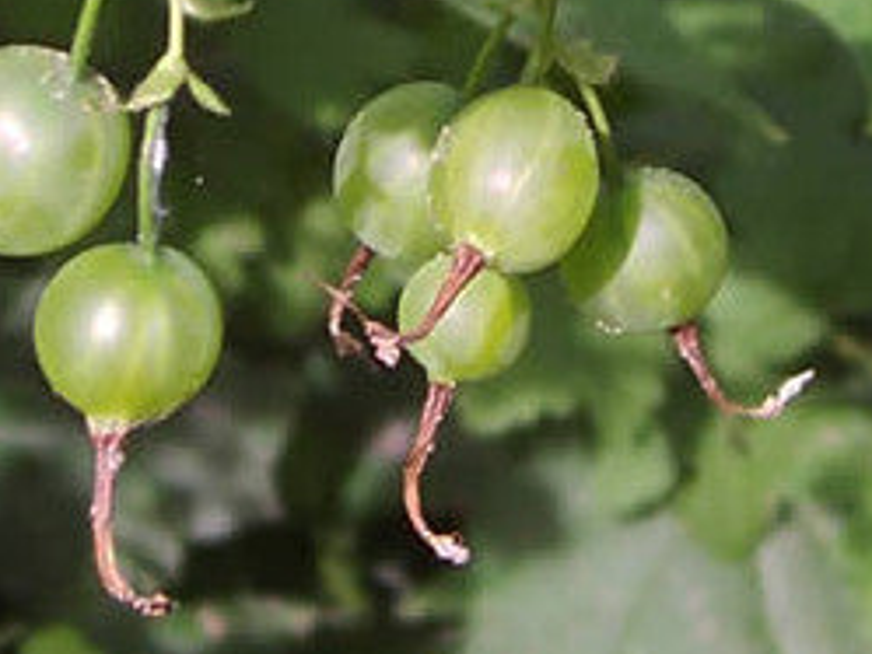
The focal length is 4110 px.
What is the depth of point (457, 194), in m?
0.218
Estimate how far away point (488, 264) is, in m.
0.221
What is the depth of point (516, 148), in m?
0.216
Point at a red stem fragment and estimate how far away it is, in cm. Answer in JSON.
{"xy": [106, 522], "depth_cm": 21.7}
